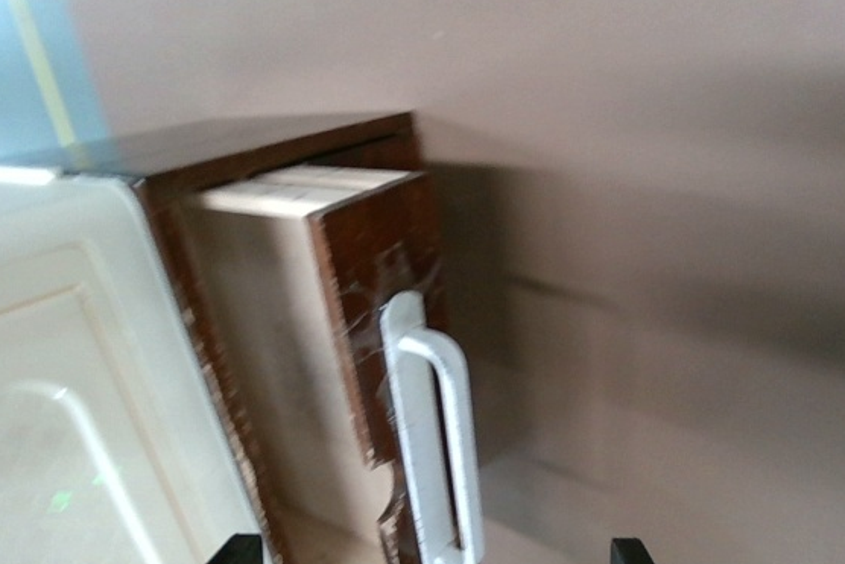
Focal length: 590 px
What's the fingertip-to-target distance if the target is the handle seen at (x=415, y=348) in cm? About 15.2 cm straight-line.
